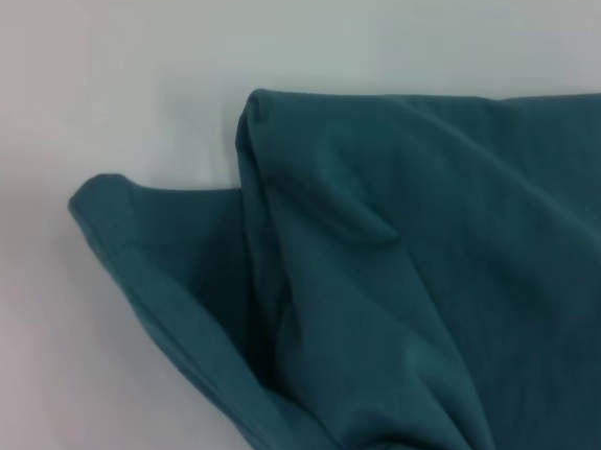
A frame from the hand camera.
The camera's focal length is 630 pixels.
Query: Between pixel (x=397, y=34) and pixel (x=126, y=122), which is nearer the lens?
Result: Pixel (x=126, y=122)
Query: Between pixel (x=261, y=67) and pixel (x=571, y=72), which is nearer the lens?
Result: Pixel (x=261, y=67)
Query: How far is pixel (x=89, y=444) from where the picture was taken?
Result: 0.204 m
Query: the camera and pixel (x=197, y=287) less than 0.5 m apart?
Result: Yes
